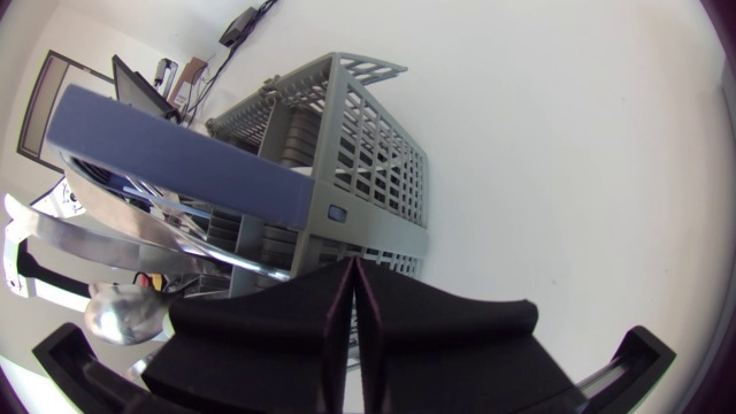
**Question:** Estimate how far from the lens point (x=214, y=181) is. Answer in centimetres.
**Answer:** 7.5 centimetres

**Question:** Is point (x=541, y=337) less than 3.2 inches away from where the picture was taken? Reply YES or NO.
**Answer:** NO

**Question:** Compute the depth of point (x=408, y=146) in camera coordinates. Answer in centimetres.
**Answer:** 16.5 centimetres

